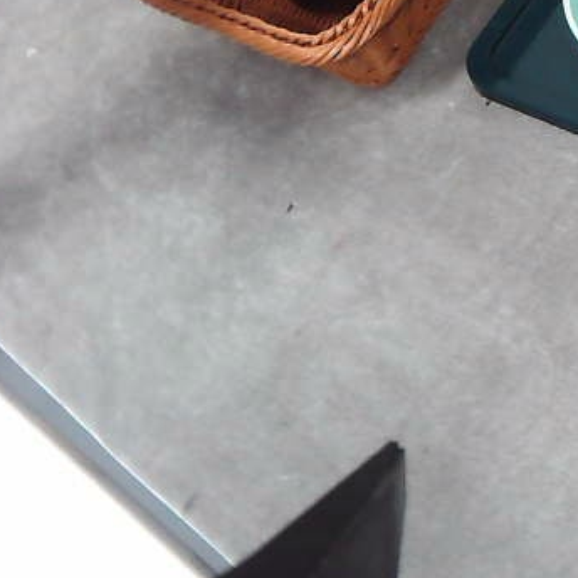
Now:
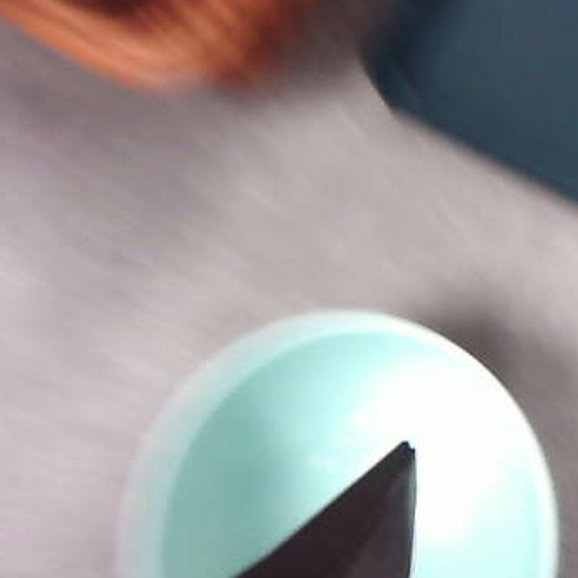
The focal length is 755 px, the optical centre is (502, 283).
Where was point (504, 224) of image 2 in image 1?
[564, 171]
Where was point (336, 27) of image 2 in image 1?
[450, 48]
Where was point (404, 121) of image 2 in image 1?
[494, 108]
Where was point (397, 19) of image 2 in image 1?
[493, 38]
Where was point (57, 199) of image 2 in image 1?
[246, 170]
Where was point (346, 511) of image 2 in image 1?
on the gripper
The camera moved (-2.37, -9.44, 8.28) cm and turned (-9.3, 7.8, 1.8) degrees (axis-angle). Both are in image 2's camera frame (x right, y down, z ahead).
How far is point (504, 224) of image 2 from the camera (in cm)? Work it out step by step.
Same point in image 1: (564, 171)
Lens distortion: small
With the camera's turn undone = (564, 171) rotated by (9.3, -7.8, -1.8) degrees = (456, 41)
Parallax in y = 41 - 224 = -183 px
Pixels from centre = 41 - 283 = -242 px
Depth = (focal length * move down - pixels from centre * move ahead) / parallax = (755 * (-9.44) - (-242) * 8.28) / (-183) = (-7127.2 - (-2003.76)) / (-183) = -5123.44 / (-183) = 28.0 cm
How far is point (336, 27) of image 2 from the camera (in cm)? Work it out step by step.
Same point in image 1: (450, 48)
Lens distortion: small
With the camera's turn undone = (450, 48) rotated by (9.3, -7.8, -1.8) degrees = (327, -98)
Parallax in y = -98 - 27 = -125 px
Pixels from centre = -98 - 283 = -381 px
Depth = (focal length * move down - pixels from centre * move ahead) / parallax = (755 * (-9.44) - (-381) * 8.28) / (-125) = (-7127.2 - (-3154.68)) / (-125) = -3972.52 / (-125) = 31.8 cm
